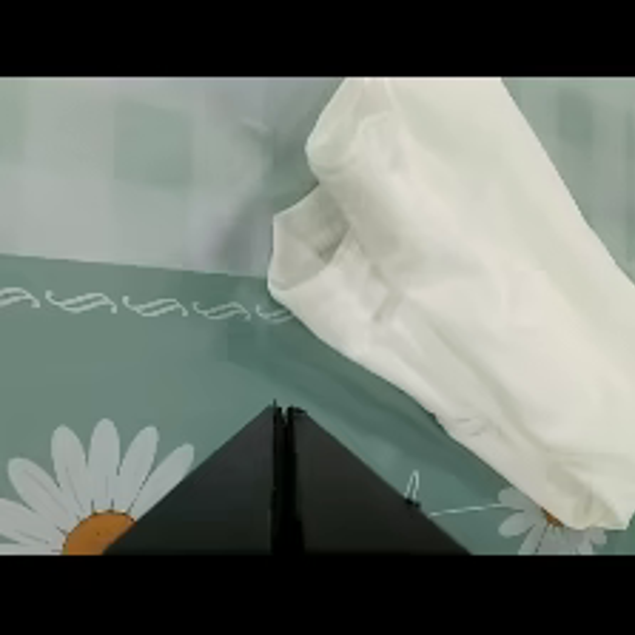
Pixel (189, 177) is at a depth of 33.6 cm.
Pixel (283, 98) is at a depth of 36.8 cm.
Pixel (229, 223) is at a depth of 34.7 cm.
Pixel (317, 160) is at a depth of 35.9 cm.
Pixel (593, 106) is at a depth of 51.2 cm.
Pixel (189, 163) is at a depth of 33.7 cm.
